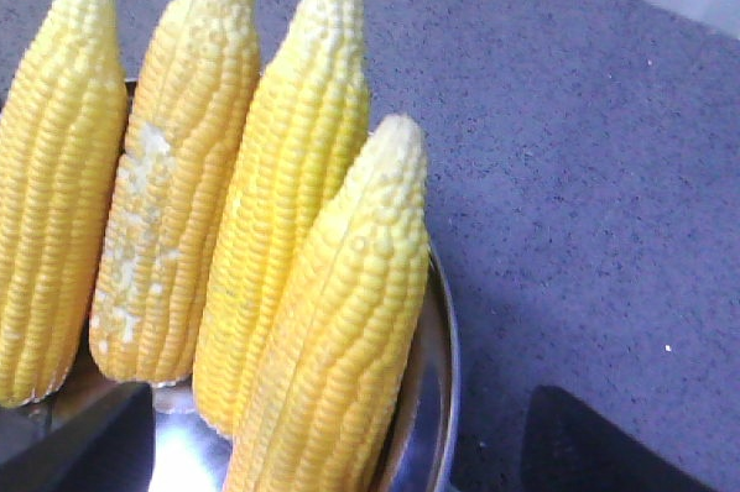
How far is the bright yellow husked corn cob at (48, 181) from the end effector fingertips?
Distance is 16.3 centimetres.
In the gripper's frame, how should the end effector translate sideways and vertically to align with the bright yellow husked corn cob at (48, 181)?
It's 10.6 centimetres left and 2.3 centimetres up.
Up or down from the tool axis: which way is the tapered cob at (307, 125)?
It's up.
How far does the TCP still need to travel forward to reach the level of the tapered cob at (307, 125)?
Roughly 10.3 centimetres ahead of the tips.
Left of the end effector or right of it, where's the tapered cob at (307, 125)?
The answer is left.
